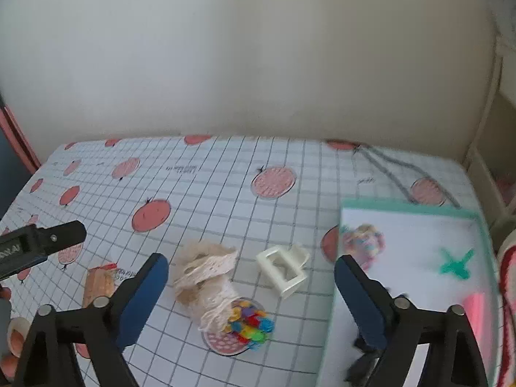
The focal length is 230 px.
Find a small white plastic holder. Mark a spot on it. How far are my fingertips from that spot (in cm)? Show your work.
Where the fingertips would meet: at (250, 254), depth ≈ 12.9 cm
Small white plastic holder: at (281, 265), depth ≈ 23.3 cm
Ahead = object depth - fingertip depth = 23.3 - 12.9 = 10.4 cm
Right of the fingertips ≈ 3.4 cm
Down from the fingertips ≈ 4.2 cm
Total distance = sqrt(ahead^2 + right^2 + down^2) = sqrt(10.4^2 + 3.4^2 + 4.2^2) = 11.7 cm
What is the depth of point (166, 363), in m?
0.179
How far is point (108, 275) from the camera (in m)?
0.247
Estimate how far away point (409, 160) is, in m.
0.320
